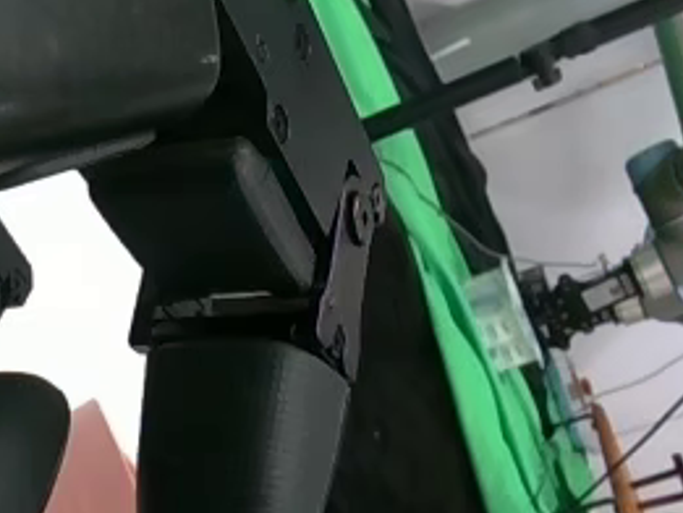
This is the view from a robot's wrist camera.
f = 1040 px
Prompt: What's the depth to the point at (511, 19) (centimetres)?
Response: 185.7 cm

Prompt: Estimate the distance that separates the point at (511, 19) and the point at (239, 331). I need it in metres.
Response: 1.792 m

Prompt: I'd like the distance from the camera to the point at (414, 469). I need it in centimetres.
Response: 109.1 cm

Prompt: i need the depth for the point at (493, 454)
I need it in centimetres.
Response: 110.1 cm

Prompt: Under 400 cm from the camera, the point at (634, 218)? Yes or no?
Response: yes

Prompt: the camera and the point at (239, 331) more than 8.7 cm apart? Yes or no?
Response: yes

